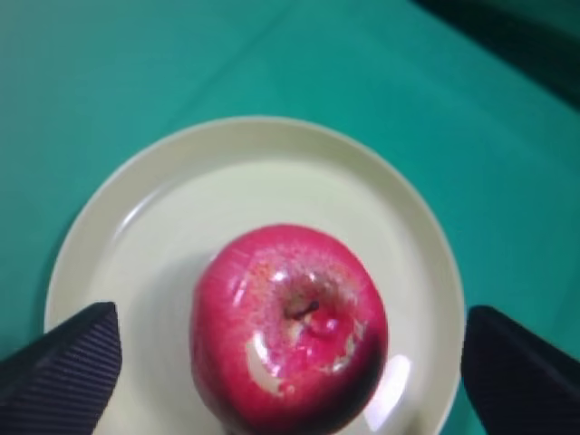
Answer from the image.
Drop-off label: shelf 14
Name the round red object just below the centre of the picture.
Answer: A red apple
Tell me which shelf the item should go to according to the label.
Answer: Shelf 14
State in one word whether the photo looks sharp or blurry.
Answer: Blurry
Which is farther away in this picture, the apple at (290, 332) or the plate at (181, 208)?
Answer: plate
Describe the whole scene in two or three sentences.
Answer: A shiny red apple sits on a round cream-coloured plate, which rests on a green surface. Two dark gripper fingers reach in from the lower left and lower right, on either side of the apple.
